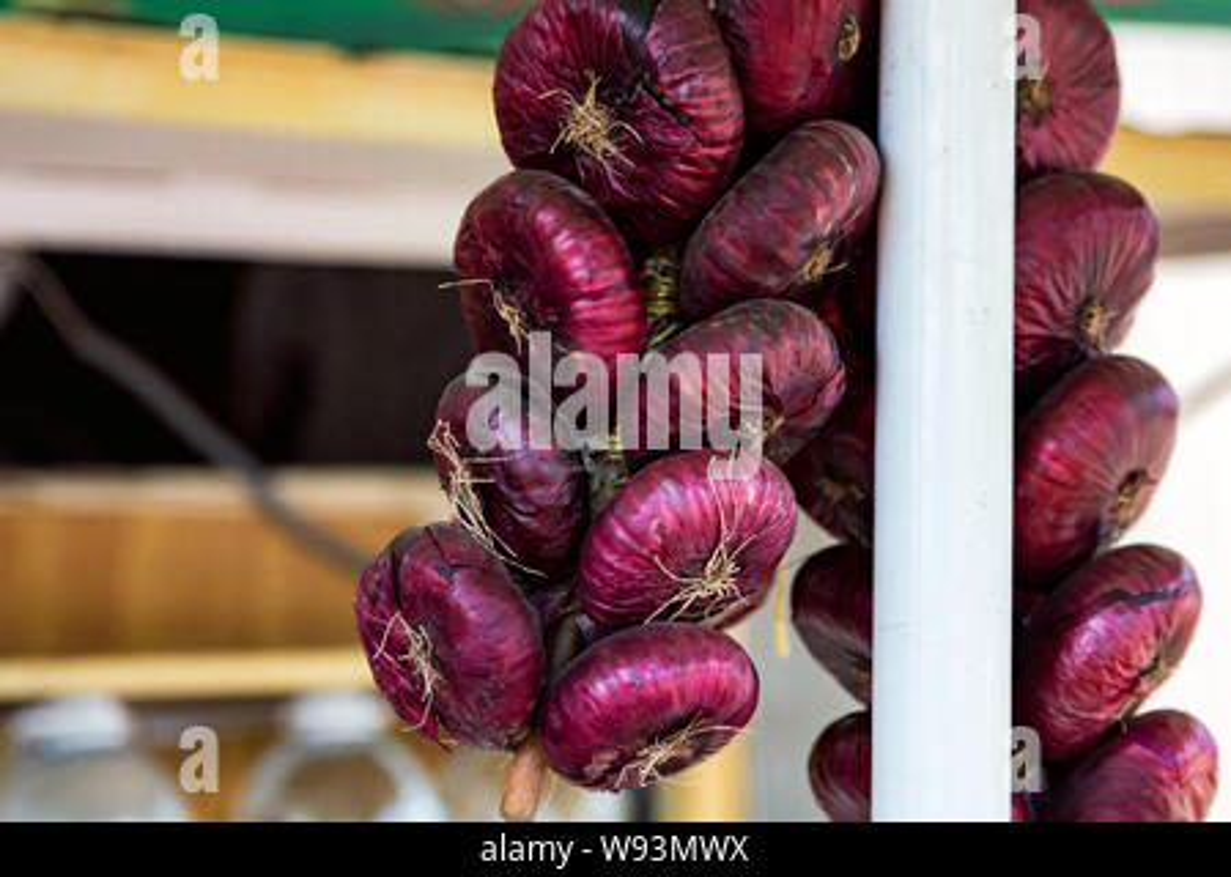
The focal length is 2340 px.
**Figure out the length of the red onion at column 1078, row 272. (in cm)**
Roughly 8.0 centimeters.

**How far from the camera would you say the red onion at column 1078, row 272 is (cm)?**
Roughly 80.3 centimeters.

